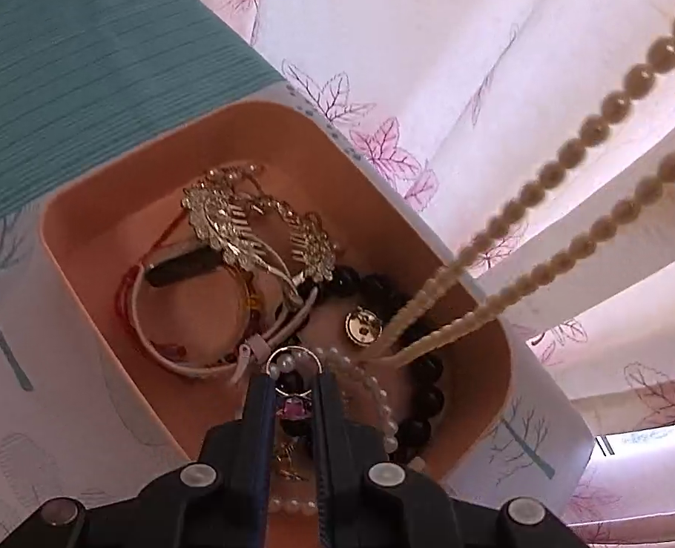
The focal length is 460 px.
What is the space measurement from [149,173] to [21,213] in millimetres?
74

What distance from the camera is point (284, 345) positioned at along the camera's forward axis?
183mm

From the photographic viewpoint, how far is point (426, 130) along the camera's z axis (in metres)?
0.403

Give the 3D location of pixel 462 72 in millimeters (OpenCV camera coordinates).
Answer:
(101, -157, 326)

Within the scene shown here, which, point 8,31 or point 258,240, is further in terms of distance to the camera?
point 8,31

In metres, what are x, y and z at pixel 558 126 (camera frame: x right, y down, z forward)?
(0.138, -0.089, 0.247)

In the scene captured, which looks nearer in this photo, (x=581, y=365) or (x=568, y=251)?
(x=568, y=251)

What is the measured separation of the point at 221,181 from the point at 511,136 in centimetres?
18.7

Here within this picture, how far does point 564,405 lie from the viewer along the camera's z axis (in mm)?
238

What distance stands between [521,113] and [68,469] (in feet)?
1.025

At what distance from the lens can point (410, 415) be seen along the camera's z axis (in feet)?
0.671

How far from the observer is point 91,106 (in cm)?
21.9

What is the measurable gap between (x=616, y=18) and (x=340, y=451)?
0.245 meters

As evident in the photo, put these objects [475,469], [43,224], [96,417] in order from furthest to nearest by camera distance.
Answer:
[475,469] → [96,417] → [43,224]

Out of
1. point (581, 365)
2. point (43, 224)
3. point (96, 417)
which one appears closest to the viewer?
point (43, 224)

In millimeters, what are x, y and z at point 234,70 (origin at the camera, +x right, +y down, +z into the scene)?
(-63, -128, 259)

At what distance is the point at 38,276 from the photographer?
178mm

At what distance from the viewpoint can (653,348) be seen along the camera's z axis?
0.233 meters

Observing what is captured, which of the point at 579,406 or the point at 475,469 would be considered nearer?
the point at 475,469

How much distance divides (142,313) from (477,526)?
15.5 centimetres

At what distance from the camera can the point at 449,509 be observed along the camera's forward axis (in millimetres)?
71

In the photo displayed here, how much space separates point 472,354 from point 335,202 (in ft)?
0.322

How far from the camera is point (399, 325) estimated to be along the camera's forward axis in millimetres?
204
